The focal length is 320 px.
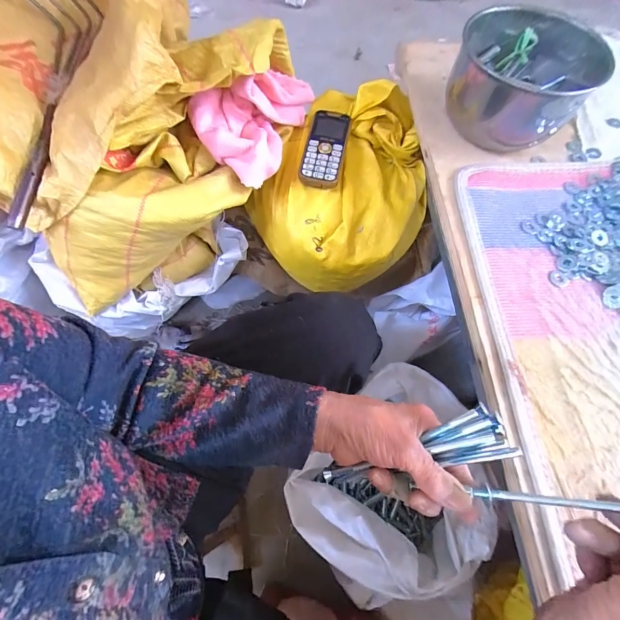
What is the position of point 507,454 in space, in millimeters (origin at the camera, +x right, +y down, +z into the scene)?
(142, 104, 233)

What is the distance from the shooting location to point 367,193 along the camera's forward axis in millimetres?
491

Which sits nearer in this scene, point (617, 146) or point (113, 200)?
point (113, 200)

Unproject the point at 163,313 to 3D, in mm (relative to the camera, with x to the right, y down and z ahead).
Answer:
(-244, 6, 539)

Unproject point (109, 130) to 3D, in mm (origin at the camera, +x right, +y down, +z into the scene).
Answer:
(-213, -191, 344)

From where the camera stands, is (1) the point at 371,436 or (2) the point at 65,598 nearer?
(2) the point at 65,598

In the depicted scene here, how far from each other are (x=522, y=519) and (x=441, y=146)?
0.431m

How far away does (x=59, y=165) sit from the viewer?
0.369 m

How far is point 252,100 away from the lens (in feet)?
1.400

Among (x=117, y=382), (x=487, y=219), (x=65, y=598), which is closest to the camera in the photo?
(x=65, y=598)

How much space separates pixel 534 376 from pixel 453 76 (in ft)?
1.331

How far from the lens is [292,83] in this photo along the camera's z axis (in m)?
0.483

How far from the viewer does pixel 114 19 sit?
34.0 cm

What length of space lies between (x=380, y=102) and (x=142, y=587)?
2.091 ft

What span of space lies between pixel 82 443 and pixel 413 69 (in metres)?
0.643

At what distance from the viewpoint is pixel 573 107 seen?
1.224 feet

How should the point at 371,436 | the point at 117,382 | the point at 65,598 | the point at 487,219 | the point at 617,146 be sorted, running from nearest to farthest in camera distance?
the point at 65,598 < the point at 371,436 < the point at 117,382 < the point at 487,219 < the point at 617,146

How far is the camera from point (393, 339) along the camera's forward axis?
611 mm

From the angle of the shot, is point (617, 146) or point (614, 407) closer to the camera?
point (614, 407)

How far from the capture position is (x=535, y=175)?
0.419m

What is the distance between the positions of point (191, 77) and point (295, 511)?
0.549m

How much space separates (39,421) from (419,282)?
51.3 cm

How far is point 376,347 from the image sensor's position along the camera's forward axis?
0.613 meters
